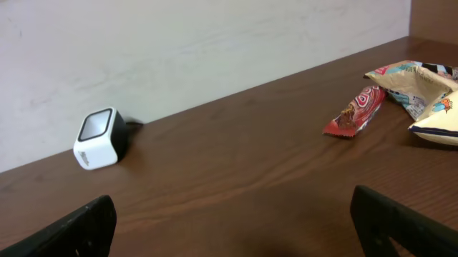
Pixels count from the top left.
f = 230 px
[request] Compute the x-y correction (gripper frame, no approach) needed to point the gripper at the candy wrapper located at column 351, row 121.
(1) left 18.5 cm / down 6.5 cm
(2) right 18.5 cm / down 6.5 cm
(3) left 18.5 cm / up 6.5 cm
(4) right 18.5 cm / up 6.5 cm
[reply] (2) right 18.5 cm / down 6.5 cm
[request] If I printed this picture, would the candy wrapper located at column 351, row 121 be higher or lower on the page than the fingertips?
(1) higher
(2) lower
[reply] (1) higher
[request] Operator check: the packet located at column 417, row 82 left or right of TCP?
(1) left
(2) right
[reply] (2) right
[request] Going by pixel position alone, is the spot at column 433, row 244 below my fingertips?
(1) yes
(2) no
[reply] (1) yes
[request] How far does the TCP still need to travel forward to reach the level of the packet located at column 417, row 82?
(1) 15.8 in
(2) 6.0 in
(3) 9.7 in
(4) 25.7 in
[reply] (3) 9.7 in
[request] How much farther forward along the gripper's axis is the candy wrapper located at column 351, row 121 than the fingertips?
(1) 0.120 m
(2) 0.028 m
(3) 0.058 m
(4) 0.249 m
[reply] (4) 0.249 m
